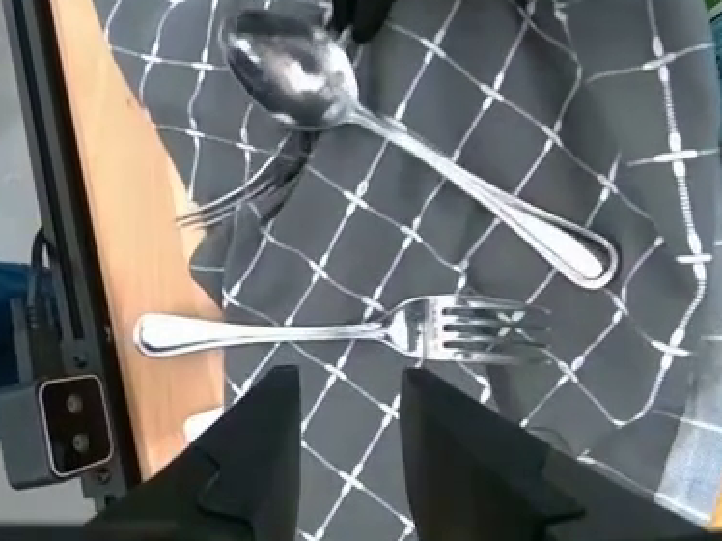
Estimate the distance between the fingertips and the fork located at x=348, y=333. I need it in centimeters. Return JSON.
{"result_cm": 16.1}
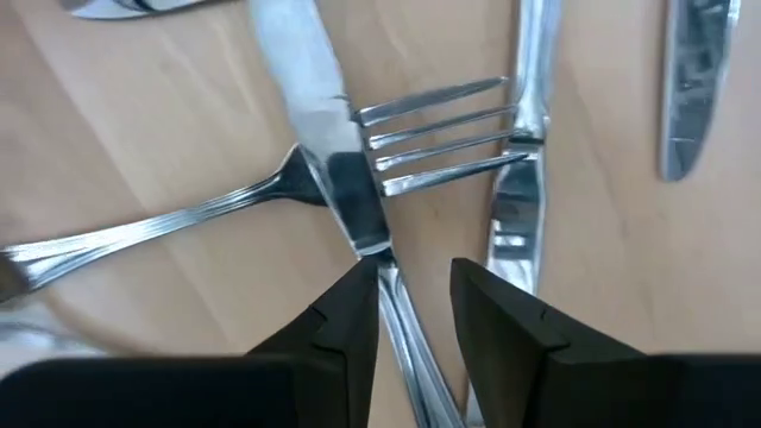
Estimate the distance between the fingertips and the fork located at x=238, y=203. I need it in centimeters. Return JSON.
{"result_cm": 6.3}
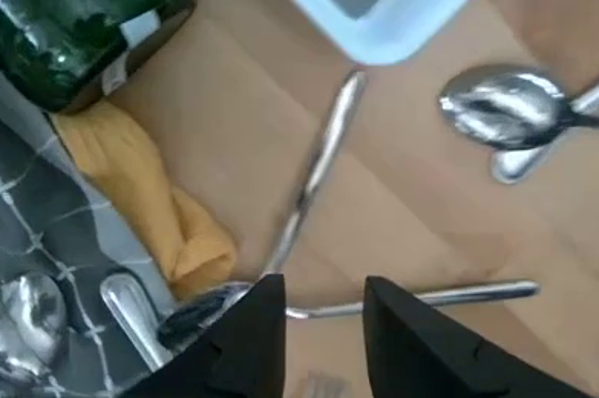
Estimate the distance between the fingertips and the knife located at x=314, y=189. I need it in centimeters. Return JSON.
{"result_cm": 14.7}
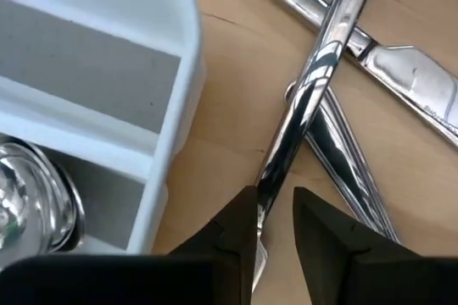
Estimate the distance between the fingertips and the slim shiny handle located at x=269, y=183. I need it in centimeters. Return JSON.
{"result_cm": 1.0}
